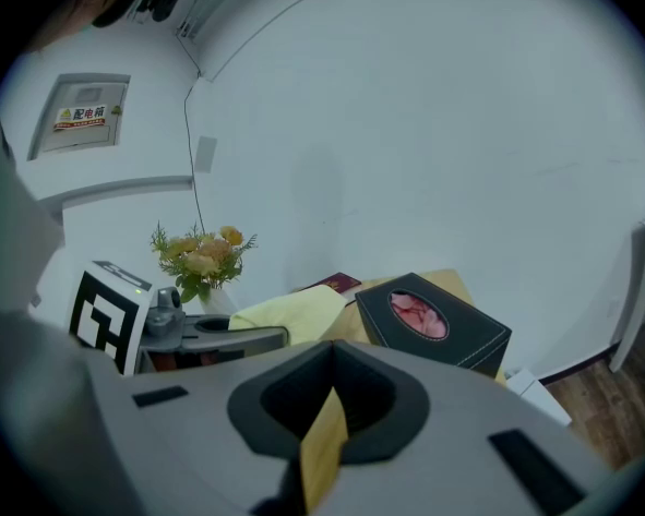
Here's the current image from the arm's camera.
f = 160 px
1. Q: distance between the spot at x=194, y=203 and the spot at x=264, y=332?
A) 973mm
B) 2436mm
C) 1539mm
A) 973mm
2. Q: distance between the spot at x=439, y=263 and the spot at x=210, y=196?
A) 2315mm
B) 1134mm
B) 1134mm
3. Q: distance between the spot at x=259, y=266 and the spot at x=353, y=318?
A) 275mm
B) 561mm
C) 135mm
B) 561mm
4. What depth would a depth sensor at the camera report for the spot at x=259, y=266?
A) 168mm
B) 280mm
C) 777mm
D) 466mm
C) 777mm
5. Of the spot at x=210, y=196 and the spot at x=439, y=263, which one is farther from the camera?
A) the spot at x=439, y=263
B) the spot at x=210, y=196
B) the spot at x=210, y=196
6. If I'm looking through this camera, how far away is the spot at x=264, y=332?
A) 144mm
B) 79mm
A) 144mm
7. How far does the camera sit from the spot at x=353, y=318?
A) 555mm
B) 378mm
B) 378mm
